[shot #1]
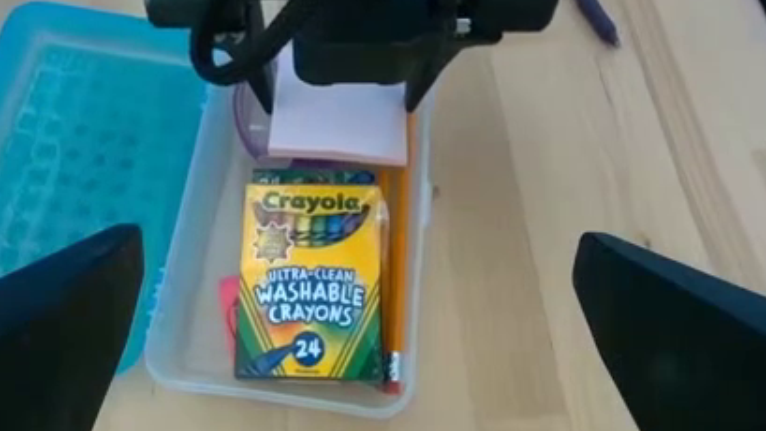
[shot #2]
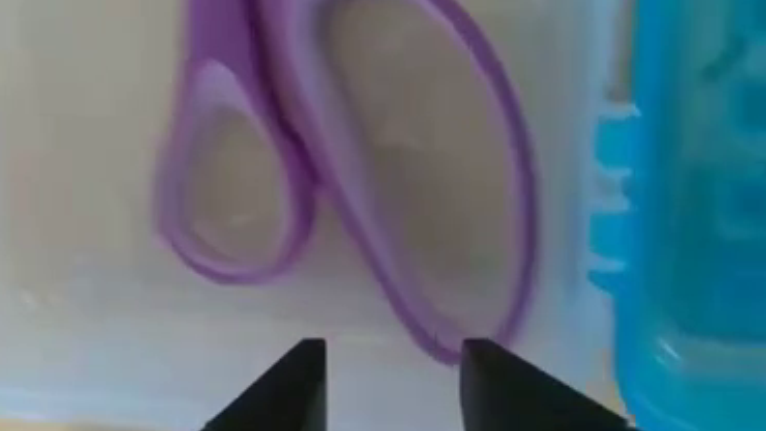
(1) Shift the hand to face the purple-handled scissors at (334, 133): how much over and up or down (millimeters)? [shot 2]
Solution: 11 mm left, then 31 mm up
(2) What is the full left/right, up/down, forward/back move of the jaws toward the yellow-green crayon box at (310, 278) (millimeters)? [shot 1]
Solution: 8 mm left, then 103 mm down, then 163 mm forward
